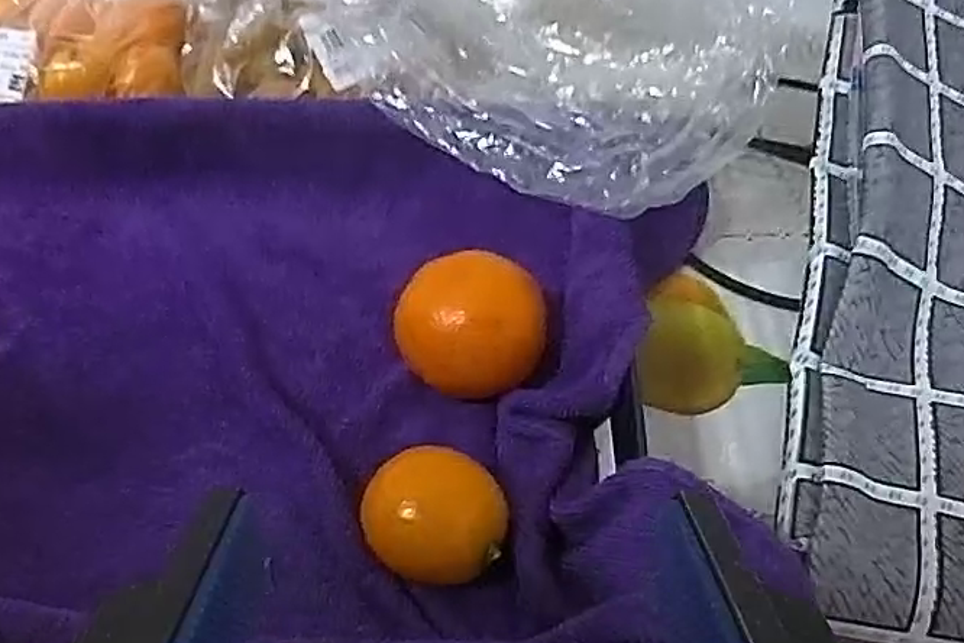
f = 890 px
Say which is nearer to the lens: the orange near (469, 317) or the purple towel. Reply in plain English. Should be the orange.
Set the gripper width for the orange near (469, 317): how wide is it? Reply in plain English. Somewhere near 1.6 in.
